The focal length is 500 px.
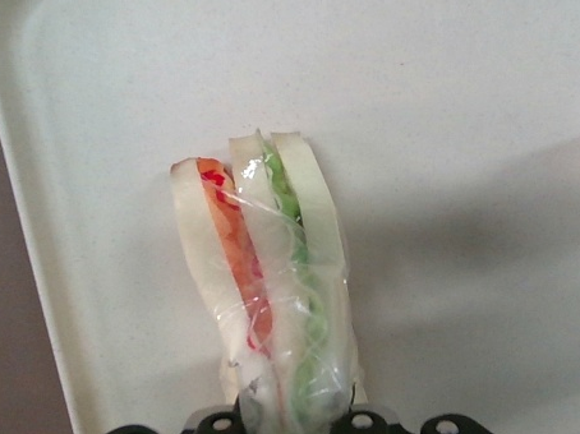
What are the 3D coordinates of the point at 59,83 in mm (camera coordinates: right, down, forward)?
(-90, -52, 198)

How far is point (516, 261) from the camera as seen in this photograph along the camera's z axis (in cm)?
20.6

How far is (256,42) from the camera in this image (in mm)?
196

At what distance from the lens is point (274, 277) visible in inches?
5.75

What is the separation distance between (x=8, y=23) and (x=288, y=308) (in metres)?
0.154

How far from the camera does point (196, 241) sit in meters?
0.160

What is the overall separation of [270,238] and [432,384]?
0.112 m

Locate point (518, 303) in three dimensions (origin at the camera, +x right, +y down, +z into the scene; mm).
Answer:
(99, 37, 209)

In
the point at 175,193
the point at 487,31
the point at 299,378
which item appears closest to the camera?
the point at 299,378

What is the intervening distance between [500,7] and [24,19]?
0.614 ft

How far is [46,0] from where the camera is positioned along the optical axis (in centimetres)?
19.4

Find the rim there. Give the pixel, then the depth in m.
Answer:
[24, 208], 0.196 m

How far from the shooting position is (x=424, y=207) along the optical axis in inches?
8.01

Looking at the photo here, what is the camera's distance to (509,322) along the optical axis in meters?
0.210

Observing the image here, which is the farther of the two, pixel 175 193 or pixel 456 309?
pixel 456 309

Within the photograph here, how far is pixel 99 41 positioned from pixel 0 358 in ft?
0.445

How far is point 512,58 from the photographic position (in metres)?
0.195
